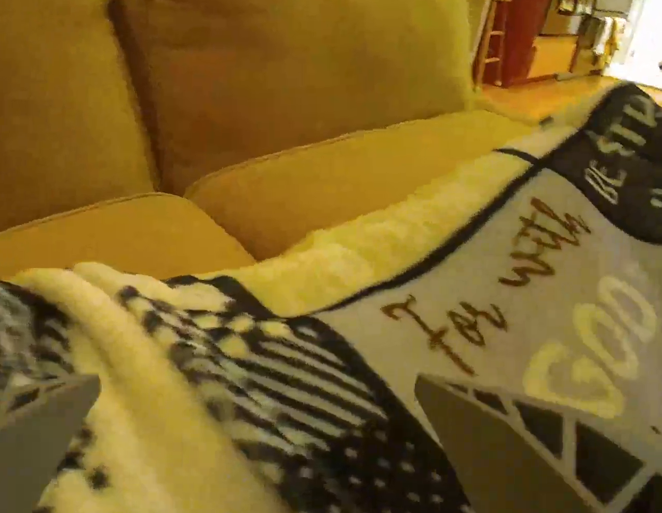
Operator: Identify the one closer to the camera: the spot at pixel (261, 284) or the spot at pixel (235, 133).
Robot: The spot at pixel (261, 284).
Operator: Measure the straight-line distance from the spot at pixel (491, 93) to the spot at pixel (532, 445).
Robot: Approximately 3553 millimeters.
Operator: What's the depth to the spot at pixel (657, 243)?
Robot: Approximately 359 millimeters.
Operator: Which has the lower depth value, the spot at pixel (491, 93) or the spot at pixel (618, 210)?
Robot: The spot at pixel (618, 210).
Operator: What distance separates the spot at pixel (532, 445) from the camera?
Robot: Approximately 81 millimeters.
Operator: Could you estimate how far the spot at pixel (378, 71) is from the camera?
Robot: Approximately 670 millimeters.
